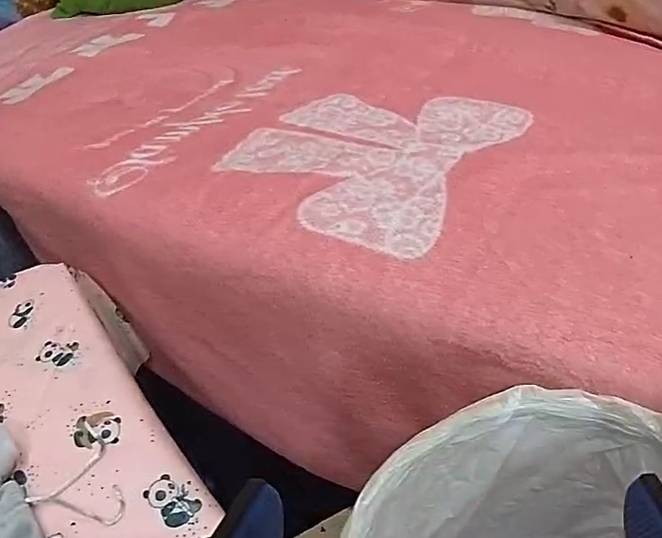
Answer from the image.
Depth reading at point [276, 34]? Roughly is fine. approximately 79 cm
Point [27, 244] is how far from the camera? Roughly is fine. approximately 66 cm
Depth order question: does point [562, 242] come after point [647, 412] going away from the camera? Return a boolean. true
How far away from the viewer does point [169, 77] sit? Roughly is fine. approximately 69 cm
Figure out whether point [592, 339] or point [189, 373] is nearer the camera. point [592, 339]
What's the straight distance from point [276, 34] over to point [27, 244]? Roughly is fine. approximately 44 cm
